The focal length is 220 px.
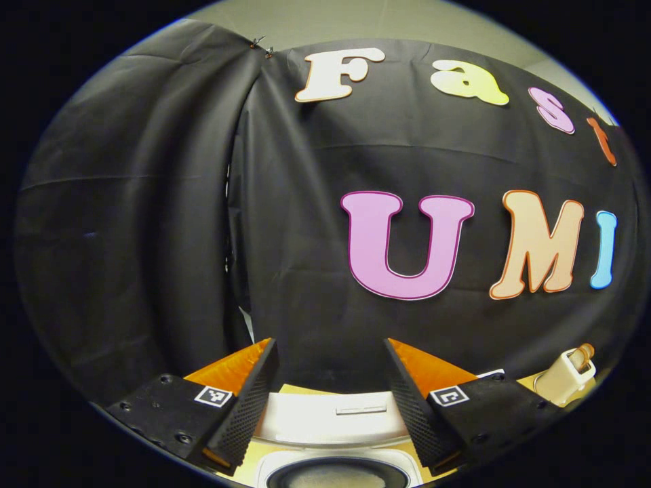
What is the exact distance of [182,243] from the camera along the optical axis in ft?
1.334

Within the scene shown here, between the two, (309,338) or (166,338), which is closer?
(166,338)

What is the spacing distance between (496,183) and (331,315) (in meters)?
0.531

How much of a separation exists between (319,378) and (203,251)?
1.705 ft

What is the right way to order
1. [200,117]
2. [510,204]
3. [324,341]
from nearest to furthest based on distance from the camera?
1. [510,204]
2. [200,117]
3. [324,341]

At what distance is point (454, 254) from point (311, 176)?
384 mm

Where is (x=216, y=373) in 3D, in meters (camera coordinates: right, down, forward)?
(-0.058, 0.077, 0.084)

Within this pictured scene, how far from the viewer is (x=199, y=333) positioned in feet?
1.418

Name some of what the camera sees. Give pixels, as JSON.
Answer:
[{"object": "raised lid", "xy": [331, 416]}]

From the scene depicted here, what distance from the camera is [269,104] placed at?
0.480 m

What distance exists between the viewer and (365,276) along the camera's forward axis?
49.5 centimetres

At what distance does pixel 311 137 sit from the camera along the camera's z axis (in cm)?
48.5

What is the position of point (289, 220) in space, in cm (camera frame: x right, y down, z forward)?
(-8.5, -6.3, 50.2)

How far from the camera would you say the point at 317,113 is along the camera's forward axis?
47.2 cm

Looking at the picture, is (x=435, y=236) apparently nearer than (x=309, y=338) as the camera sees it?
Yes

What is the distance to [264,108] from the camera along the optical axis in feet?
1.558

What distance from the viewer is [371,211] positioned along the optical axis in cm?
47.0

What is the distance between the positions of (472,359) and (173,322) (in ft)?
2.595
